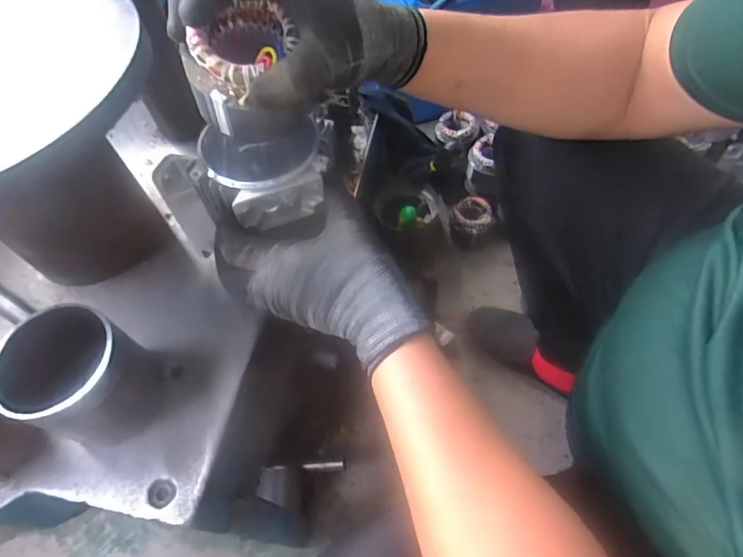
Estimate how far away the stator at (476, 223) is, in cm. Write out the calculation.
Edges: (472, 196), (472, 244)
Physical span ≈ 10.1 cm
Span in the image = 244 - 196 = 48 px
Focal length ≈ 470 px
Depth = focal length × physical span / span in the image = 470 × 10.1 / 48 = 98.9 cm
